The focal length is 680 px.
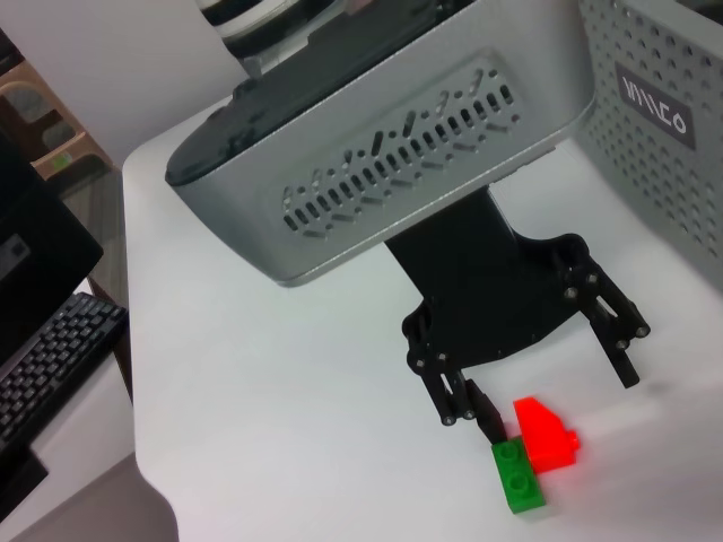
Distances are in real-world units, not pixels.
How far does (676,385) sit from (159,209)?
444mm

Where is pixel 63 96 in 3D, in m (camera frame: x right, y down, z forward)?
(-0.302, -0.177, 0.685)

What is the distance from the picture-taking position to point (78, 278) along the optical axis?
799 millimetres

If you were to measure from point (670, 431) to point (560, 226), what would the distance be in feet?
0.466

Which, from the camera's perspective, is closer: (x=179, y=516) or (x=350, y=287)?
(x=179, y=516)

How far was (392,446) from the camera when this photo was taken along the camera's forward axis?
35.8cm

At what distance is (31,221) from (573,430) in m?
0.619

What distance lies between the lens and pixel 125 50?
2.196ft

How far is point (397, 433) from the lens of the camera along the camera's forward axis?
0.362 meters

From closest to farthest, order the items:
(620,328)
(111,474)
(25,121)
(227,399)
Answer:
(620,328) → (227,399) → (111,474) → (25,121)

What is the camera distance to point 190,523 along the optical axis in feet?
1.243

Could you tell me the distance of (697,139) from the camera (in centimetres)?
27.3

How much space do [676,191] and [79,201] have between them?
2198mm

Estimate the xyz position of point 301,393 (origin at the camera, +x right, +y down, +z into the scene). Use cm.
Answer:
(-4.0, 7.0, 40.6)

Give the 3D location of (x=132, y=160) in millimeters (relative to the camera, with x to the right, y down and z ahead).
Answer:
(-232, -113, 680)

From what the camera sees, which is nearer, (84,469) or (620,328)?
(620,328)

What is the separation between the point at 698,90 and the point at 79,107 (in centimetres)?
61.4

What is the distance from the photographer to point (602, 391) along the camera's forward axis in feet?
1.086

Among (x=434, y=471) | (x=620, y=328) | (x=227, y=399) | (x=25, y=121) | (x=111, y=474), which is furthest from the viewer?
(x=25, y=121)

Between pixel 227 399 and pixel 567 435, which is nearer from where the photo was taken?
pixel 567 435

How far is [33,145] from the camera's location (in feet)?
8.035

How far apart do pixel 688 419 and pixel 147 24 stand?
0.583 metres

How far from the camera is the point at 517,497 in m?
0.305
